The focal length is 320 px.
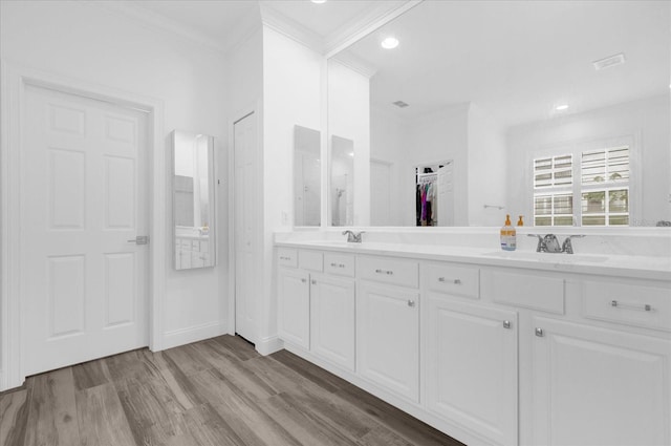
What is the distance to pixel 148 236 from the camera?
2.80 metres

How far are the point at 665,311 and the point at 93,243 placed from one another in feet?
10.9

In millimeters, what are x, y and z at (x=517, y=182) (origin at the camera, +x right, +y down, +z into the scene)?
(1058, -238, 1876)

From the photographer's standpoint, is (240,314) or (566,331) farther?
(240,314)

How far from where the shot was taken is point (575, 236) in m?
1.62

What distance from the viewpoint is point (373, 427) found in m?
1.71

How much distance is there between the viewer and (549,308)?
125 centimetres

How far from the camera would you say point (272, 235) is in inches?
108

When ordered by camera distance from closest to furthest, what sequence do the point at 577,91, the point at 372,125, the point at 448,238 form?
the point at 577,91 < the point at 448,238 < the point at 372,125

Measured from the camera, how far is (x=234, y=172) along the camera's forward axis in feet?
10.3

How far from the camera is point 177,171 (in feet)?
9.14

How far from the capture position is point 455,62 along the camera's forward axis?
7.09ft

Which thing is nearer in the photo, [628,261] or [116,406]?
[628,261]

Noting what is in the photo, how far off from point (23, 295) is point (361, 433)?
244 cm

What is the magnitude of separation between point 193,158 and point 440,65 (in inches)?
84.9

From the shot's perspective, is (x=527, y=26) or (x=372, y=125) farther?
(x=372, y=125)

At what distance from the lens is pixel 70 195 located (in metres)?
2.44

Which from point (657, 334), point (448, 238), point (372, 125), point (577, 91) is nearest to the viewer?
point (657, 334)

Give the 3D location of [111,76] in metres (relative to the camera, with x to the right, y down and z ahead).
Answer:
(-1.78, -1.17, 2.57)

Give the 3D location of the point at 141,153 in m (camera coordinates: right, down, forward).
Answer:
(-1.67, -0.59, 2.77)

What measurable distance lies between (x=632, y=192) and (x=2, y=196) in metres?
3.64

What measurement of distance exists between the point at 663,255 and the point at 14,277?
145 inches

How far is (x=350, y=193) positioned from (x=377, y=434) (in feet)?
5.86
